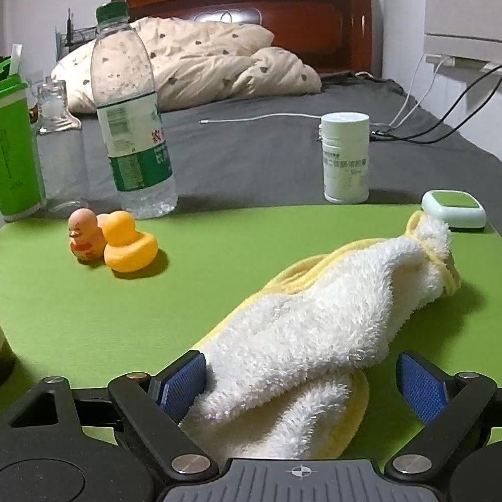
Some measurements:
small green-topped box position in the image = (453, 210)
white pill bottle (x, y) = (345, 157)
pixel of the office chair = office chair not found
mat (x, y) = (50, 298)
